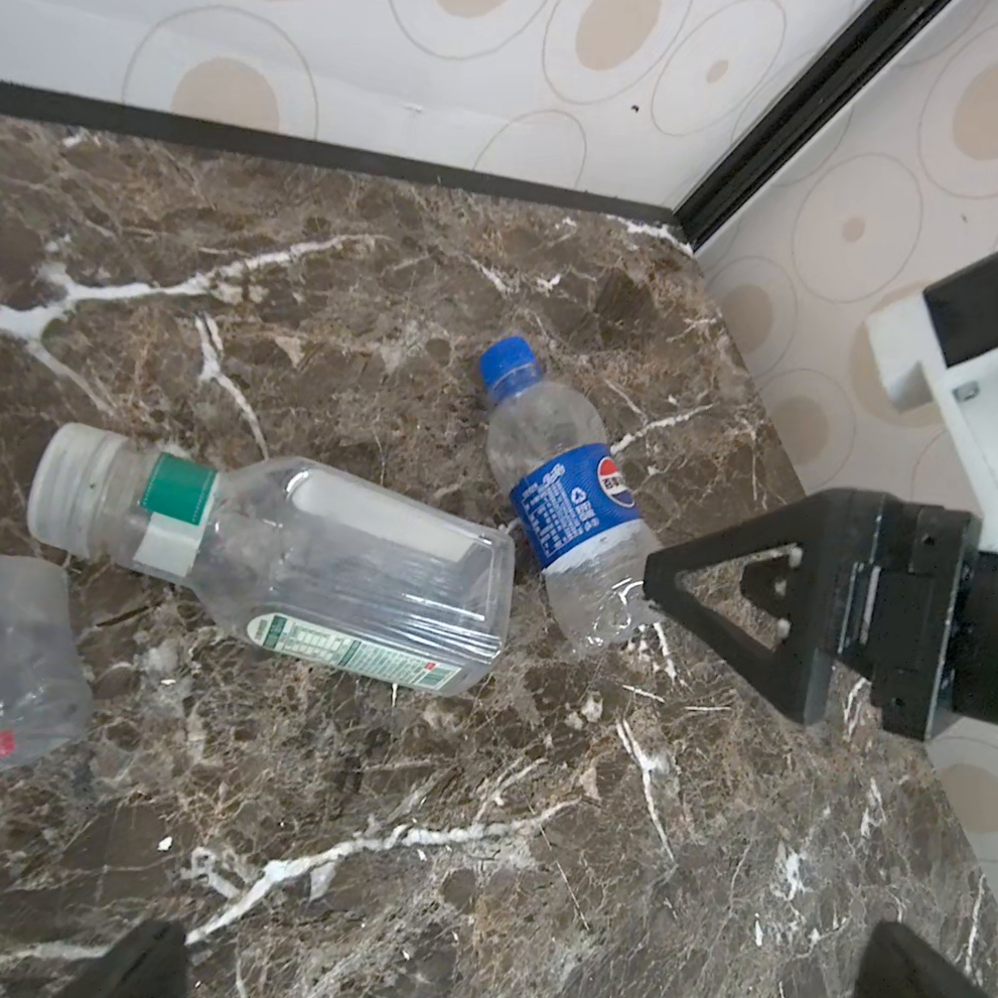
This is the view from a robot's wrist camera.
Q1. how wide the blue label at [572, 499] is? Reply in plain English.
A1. Approximately 0.052 m.

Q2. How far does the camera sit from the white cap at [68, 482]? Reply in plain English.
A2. Roughly 0.214 m.

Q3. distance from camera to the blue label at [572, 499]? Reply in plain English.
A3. 0.322 m.

